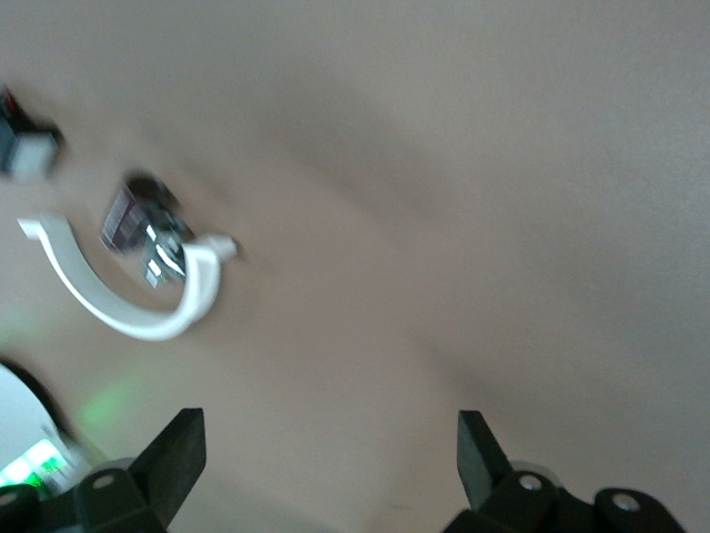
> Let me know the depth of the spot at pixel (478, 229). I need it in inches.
Depth: 9.9 inches.
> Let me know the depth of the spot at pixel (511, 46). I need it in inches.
Depth: 8.2 inches.
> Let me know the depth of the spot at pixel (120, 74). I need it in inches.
Depth: 11.4 inches.
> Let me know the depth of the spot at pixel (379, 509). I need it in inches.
Depth: 15.2 inches.
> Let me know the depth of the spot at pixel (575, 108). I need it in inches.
Depth: 8.3 inches.
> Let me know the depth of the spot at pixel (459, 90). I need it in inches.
Depth: 8.8 inches.
